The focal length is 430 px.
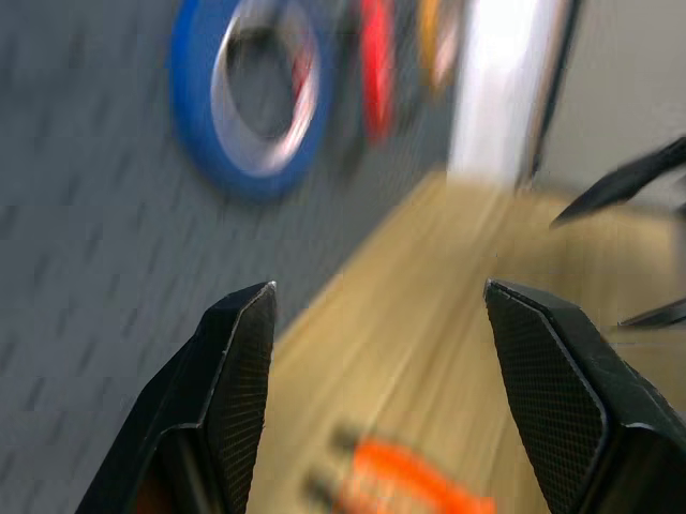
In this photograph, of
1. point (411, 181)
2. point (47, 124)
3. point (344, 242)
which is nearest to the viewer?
point (47, 124)

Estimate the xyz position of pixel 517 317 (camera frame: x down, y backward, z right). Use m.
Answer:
(0.012, -0.089, 0.037)

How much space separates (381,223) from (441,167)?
167 mm

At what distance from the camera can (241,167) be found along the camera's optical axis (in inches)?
9.58

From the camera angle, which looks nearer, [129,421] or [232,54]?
[129,421]

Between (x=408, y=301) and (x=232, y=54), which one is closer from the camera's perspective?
(x=232, y=54)

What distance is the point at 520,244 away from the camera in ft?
1.452

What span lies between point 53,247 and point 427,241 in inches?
13.61

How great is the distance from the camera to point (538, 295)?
3.43 inches

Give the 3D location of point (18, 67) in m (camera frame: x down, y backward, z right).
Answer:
(-0.069, -0.150, -0.116)

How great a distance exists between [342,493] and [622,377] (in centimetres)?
23.1

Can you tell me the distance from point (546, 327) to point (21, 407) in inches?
8.81

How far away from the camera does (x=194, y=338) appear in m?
0.074

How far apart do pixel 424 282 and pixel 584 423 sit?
1.116 feet

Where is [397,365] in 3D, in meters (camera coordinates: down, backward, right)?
(0.083, -0.328, 0.042)

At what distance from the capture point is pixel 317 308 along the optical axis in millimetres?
380

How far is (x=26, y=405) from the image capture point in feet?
0.632

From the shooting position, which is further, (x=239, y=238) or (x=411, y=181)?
(x=411, y=181)

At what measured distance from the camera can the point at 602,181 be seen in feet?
0.922

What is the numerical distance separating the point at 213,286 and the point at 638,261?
40.8 centimetres

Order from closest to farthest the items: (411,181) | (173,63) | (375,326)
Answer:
(173,63) → (375,326) → (411,181)

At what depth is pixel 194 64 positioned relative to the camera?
0.196 meters

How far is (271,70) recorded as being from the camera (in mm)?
255
